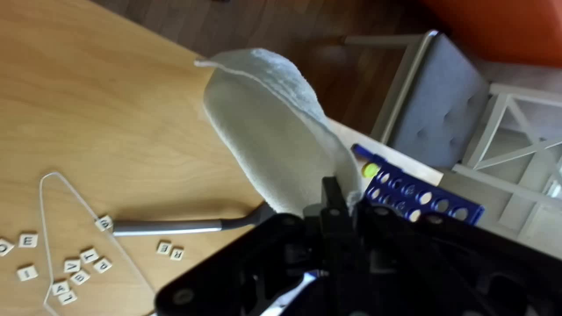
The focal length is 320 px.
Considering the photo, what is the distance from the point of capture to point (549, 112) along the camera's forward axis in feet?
4.41

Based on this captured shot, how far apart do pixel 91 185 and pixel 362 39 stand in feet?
3.96

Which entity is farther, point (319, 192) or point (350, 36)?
point (350, 36)

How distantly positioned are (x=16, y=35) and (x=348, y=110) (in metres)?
1.39

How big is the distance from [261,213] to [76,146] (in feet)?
1.04

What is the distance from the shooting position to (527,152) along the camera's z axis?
4.390 ft

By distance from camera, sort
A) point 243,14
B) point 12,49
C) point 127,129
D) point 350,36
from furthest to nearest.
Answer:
1. point 350,36
2. point 243,14
3. point 127,129
4. point 12,49

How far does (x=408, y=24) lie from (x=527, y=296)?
1759mm

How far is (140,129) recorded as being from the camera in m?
0.48

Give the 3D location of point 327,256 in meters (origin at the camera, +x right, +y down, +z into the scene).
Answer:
(0.013, 0.028, 0.095)

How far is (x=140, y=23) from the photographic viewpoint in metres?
1.09

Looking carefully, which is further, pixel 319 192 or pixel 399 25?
pixel 399 25

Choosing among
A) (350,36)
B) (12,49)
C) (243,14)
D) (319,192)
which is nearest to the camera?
(319,192)

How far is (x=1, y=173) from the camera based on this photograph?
419mm

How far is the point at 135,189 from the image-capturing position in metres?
0.51

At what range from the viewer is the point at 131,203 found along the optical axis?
51.0cm

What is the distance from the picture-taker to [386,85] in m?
1.66

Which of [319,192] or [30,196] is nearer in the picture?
[319,192]

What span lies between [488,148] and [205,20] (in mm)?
1354

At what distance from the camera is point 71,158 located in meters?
0.45

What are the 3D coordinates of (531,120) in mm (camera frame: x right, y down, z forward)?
(1063, -168, 1382)

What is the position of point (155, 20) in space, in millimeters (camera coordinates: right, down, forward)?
(-438, -477, 1106)

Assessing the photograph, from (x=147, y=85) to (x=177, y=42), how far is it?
0.79 m
